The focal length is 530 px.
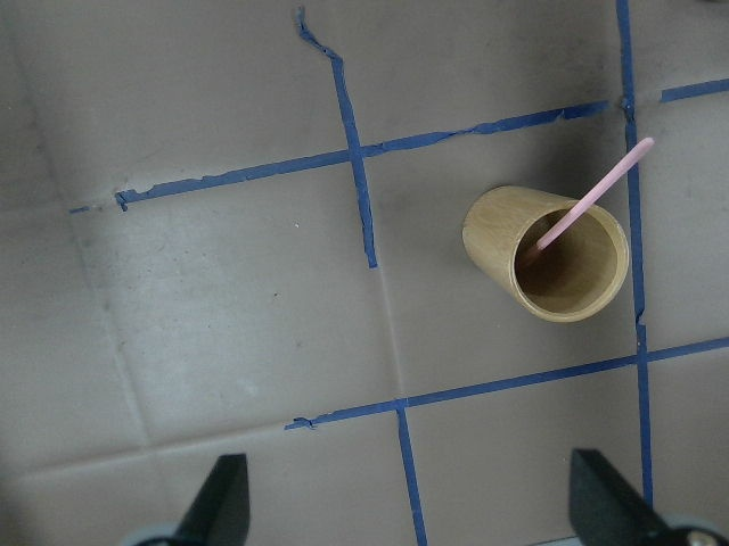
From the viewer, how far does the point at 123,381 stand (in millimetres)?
486

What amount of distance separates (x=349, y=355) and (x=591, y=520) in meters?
0.366

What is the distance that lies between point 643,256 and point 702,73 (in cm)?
16.1

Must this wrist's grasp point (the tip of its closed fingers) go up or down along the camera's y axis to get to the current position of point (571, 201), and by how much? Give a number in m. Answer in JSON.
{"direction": "up", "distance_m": 0.103}

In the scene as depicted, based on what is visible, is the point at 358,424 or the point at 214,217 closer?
the point at 214,217

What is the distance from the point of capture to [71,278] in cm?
46.1

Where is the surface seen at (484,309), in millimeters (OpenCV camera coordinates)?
(104, 37, 484)

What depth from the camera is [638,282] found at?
0.484 metres

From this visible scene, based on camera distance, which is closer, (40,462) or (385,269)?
(385,269)

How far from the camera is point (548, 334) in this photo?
49.3 cm

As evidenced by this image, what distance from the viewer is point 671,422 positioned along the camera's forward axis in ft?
1.713

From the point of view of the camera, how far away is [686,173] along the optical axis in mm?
461

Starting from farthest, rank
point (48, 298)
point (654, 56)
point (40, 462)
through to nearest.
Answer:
point (40, 462) → point (48, 298) → point (654, 56)

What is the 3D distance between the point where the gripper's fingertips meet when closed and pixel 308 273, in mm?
321

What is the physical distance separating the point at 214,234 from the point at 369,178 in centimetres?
14.3

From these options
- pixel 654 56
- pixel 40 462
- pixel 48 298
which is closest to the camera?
pixel 654 56

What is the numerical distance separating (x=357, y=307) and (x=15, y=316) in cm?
30.5

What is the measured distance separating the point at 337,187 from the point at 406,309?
127 mm

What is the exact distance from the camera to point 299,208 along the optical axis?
0.454m

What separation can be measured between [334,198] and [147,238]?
165 mm

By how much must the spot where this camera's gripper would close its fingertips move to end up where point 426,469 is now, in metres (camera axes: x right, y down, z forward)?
(0.044, 0.139, 0.363)

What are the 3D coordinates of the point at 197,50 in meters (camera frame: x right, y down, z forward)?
(-0.139, -0.175, 0.420)

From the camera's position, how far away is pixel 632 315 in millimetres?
492

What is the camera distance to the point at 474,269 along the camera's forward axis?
47.4 centimetres

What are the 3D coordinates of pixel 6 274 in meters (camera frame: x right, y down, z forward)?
(-0.319, 0.005, 0.458)

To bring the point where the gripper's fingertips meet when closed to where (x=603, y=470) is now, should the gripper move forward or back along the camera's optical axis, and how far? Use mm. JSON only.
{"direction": "back", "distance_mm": 29}

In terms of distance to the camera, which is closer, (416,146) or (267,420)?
(416,146)
